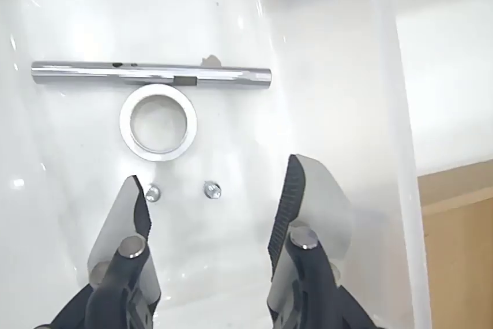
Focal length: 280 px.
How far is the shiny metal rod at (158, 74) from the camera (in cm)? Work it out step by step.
True size ≈ 15.9 cm
Edge pixels: (31, 71), (271, 78)
Size in the image = sqrt((271 - 31)^2 + (78 - 71)^2) = 240 px
Distance from the camera = focal length * true size / size in the image = 280 * 15.9 / 240 = 18.6 cm
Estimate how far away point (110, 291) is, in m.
0.073
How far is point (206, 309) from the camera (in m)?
0.216
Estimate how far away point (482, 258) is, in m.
0.257
